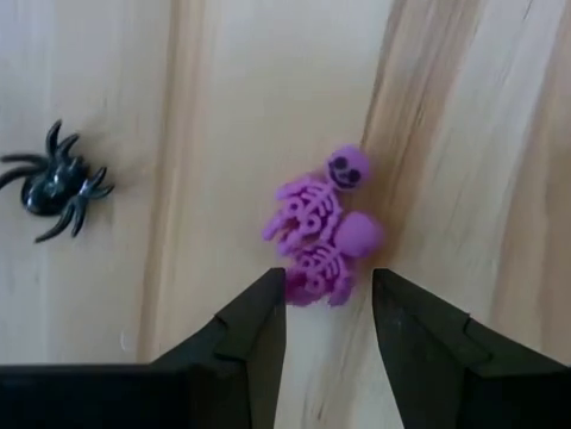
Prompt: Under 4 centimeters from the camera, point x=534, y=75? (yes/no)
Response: No

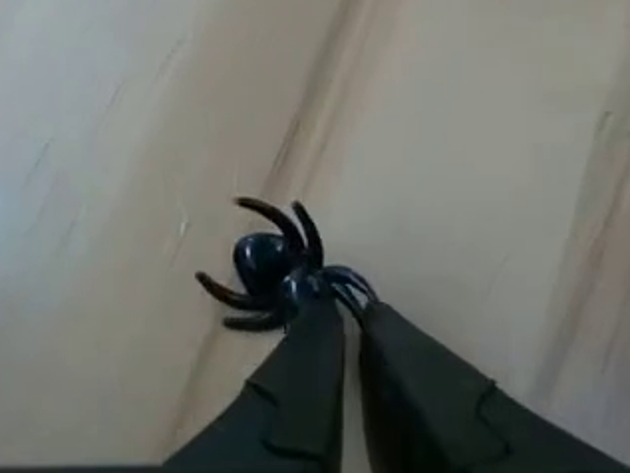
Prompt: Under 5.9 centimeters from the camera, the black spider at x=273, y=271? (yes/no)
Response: No

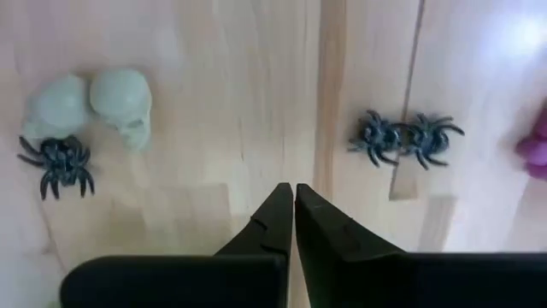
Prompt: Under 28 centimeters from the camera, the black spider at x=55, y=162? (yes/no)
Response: Yes

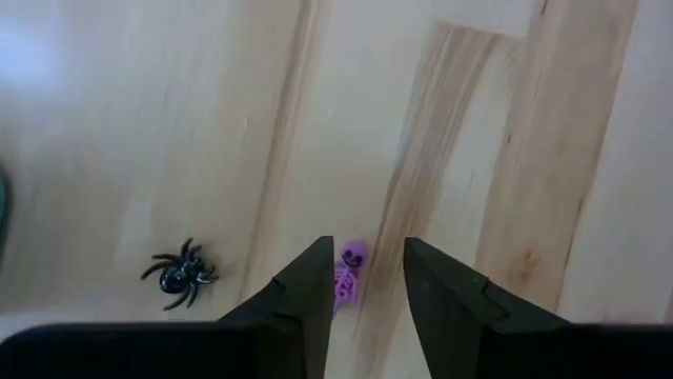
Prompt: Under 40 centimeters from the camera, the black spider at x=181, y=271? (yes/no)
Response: Yes

